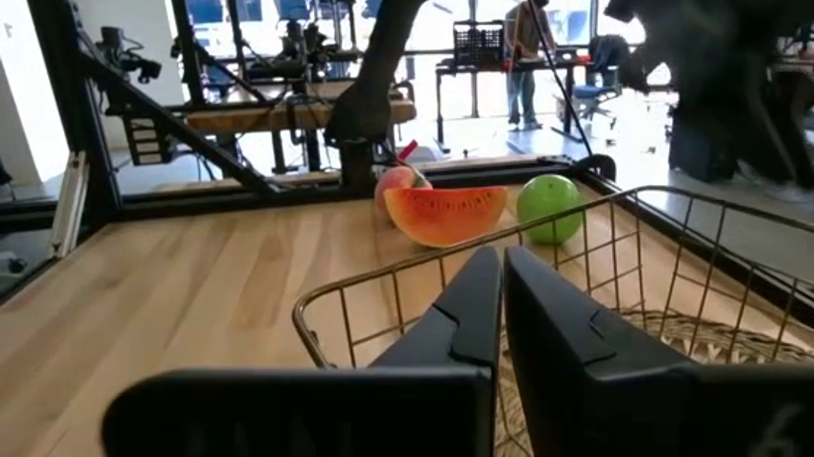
Measured only along the gripper's pointing direction, how far away from the fingertips is the red slice?
Answer:
Roughly 414 mm
Whether the red slice is to the gripper's right. Write 1 for yes and 0 for no.
Answer:
0
